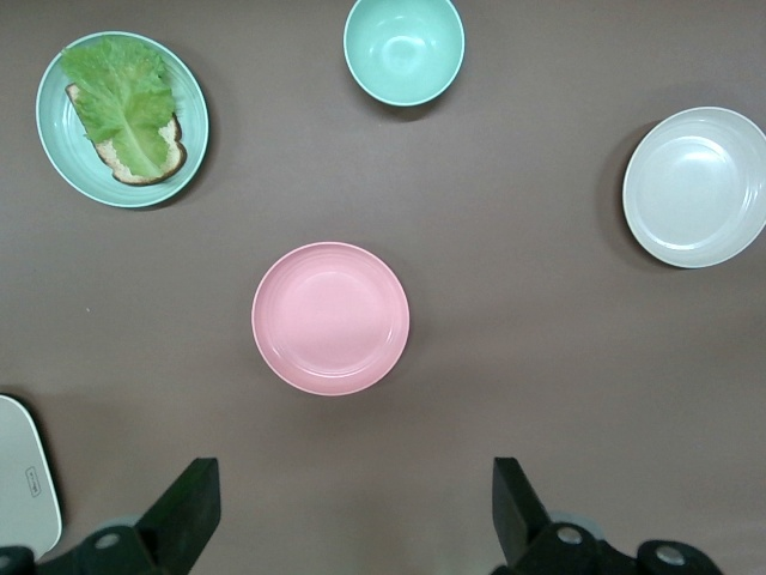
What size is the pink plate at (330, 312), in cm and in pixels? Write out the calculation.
Real size ≈ 19.8 cm
Edges: (251, 318), (408, 318)
Apparent size = 408 - 251 = 157 px
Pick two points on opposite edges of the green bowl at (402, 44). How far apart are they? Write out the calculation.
Real size ≈ 13.5 cm
Edges: (345, 53), (463, 53)
Apparent size = 463 - 345 = 118 px
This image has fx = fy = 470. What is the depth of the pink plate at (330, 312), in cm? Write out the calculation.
Distance = focal length · real size / apparent size = 470 · 19.8 / 157 = 59.3 cm
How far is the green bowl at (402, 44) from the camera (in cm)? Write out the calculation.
Distance = focal length · real size / apparent size = 470 · 13.5 / 118 = 53.8 cm
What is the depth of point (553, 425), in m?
0.636
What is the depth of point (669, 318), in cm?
61.6
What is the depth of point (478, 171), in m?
0.584
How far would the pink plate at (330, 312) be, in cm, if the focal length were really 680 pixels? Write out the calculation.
Distance = focal length · real size / apparent size = 680 · 19.8 / 157 = 85.8 cm
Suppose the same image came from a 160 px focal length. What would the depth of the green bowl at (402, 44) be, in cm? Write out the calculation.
Distance = focal length · real size / apparent size = 160 · 13.5 / 118 = 18.3 cm
